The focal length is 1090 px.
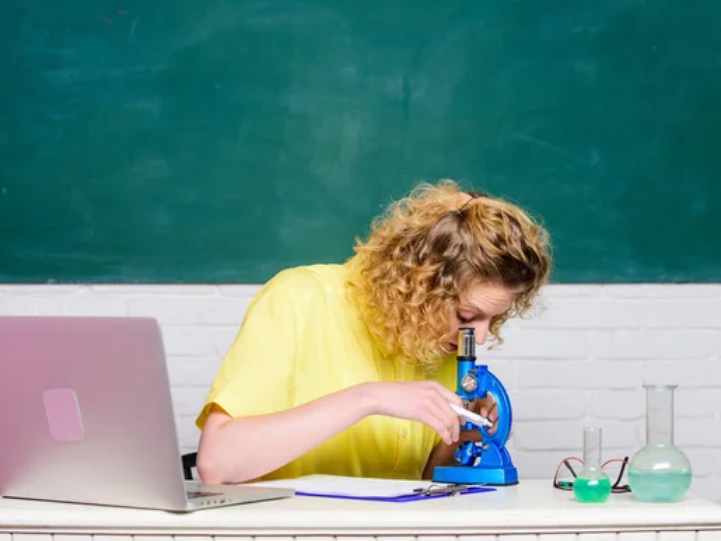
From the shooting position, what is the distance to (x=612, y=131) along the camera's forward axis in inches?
116

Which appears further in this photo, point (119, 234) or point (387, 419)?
point (119, 234)

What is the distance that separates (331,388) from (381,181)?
92cm

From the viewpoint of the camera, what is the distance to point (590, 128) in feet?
9.64

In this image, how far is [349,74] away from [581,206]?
2.34 ft

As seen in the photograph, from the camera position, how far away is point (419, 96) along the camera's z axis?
2.90 m

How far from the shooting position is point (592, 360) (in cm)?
292

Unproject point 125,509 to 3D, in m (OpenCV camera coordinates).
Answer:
(-0.32, 0.33, 1.48)

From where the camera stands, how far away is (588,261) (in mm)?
2920

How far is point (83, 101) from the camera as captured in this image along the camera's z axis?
287cm

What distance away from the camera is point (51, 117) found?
9.38ft

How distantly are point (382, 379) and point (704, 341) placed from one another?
3.85ft

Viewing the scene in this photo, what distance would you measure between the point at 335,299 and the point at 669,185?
3.96ft

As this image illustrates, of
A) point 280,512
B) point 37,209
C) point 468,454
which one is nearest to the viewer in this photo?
point 280,512

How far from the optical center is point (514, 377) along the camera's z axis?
2889mm

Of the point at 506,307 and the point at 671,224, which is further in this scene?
the point at 671,224

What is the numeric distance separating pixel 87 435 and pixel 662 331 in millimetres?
1896

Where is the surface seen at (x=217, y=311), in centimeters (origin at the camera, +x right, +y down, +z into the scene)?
(-37, 11, 285)

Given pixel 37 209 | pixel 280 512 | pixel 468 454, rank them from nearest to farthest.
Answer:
pixel 280 512 < pixel 468 454 < pixel 37 209

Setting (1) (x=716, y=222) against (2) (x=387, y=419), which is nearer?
(2) (x=387, y=419)

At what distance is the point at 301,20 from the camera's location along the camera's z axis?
114 inches

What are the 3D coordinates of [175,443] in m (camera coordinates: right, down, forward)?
(-0.23, 0.22, 1.37)

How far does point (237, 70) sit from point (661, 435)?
5.46 ft
